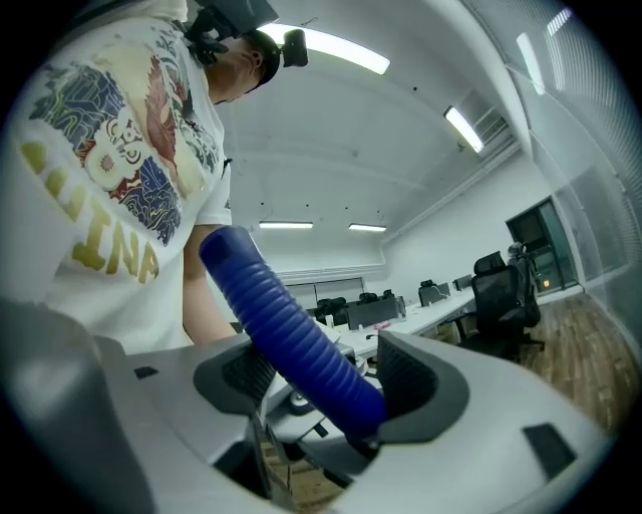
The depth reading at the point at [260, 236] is 4.47 m.
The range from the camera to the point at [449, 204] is 3.20 m.
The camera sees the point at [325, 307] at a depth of 3.01 m.
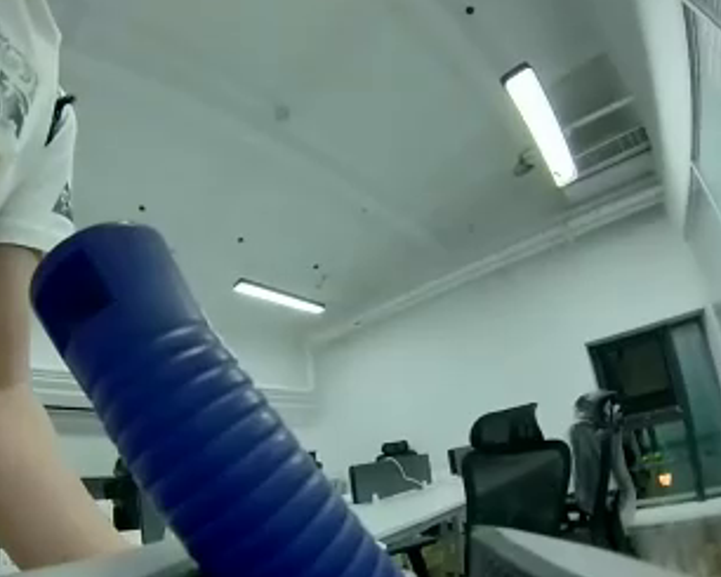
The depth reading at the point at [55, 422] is 3.05 m.
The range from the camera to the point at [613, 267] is 3.26 m.
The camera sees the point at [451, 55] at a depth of 2.54 m.
